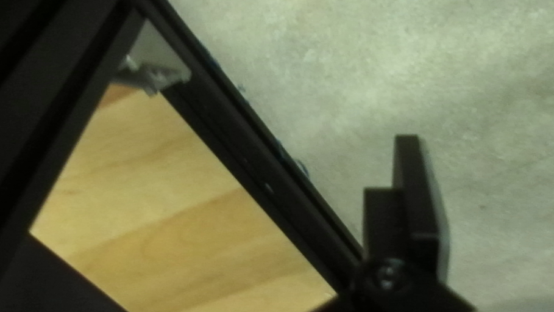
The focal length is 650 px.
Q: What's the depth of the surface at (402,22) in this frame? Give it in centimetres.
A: Its depth is about 26.3 centimetres.
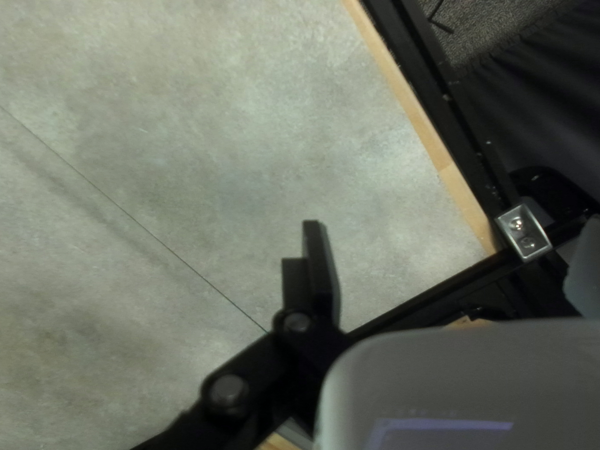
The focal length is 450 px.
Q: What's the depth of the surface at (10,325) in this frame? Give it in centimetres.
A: Its depth is about 31.1 centimetres.
